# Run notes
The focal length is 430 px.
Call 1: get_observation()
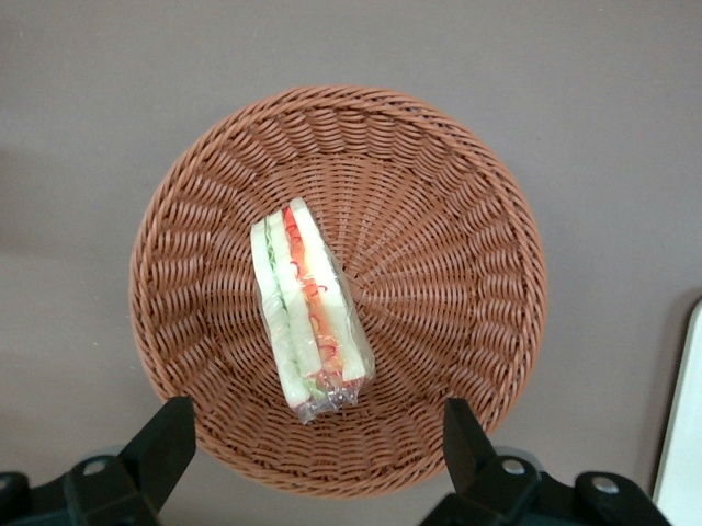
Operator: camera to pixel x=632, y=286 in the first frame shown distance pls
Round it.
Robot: It's roughly 35 centimeters from the lens.
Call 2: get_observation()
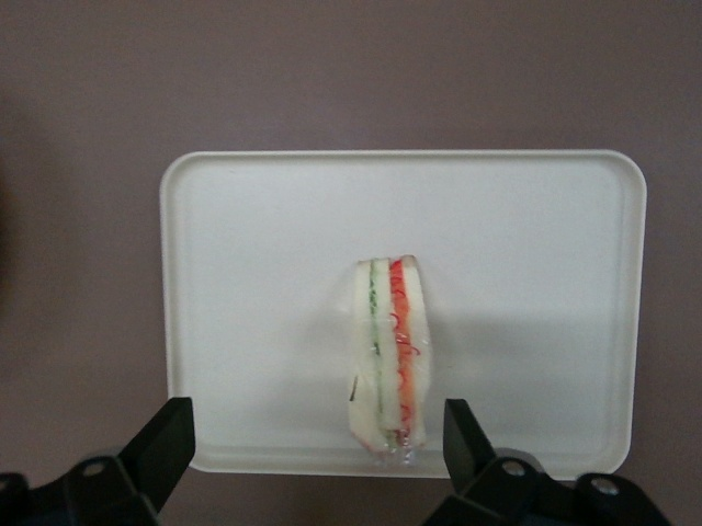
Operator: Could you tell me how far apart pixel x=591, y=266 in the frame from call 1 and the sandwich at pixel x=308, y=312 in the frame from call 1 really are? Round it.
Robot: Best guess: 25 centimeters.
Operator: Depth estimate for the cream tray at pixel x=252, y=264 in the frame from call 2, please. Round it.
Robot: Close to 35 centimeters.
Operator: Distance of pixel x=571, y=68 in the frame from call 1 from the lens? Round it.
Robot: 34 centimeters, roughly.
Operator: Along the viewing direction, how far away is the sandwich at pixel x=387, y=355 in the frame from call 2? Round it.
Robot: Estimated at 29 centimeters.
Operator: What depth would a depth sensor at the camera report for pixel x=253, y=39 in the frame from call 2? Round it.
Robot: It's about 33 centimeters away.
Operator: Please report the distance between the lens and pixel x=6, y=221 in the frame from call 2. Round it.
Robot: About 35 centimeters.
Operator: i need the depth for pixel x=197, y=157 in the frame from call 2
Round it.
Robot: Somewhere near 34 centimeters.
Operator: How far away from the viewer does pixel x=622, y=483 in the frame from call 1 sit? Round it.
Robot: Roughly 9 centimeters.
